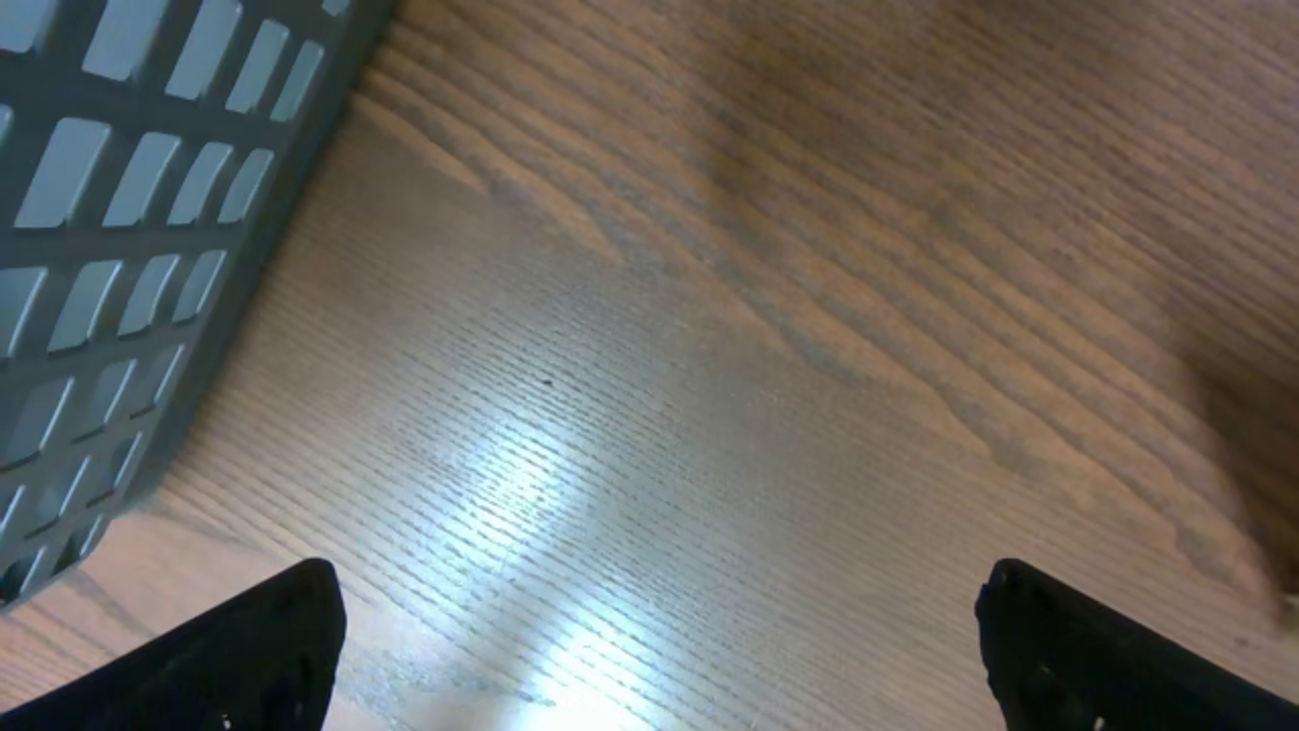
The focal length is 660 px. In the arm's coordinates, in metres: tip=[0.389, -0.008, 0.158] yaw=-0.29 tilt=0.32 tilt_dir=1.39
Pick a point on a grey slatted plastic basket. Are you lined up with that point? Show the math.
Grey slatted plastic basket: pixel (173, 98)
Where the gripper would land: (667, 394)
Error right in the image ~ -0.116 m
Error up in the image ~ 0.088 m
Image right, in the arm's axes = (cos(yaw), sin(yaw)) = (cos(-0.29), sin(-0.29)) = (0.958, -0.286)
Image up, in the arm's axes = (-sin(yaw), cos(yaw)) = (0.286, 0.958)
Move = error right * image right + error up * image up = -0.116 * (0.958, -0.286) + 0.088 * (0.286, 0.958) = (-0.086, 0.117) m
New position = tip + move = (0.389, -0.008) + (-0.086, 0.117) = (0.303, 0.109) m
Distance to move = sqrt((-0.086)**2 + 0.117**2) = 0.145 m
Lined up (within 0.02 m)? 0.145 >= 0.02, so no
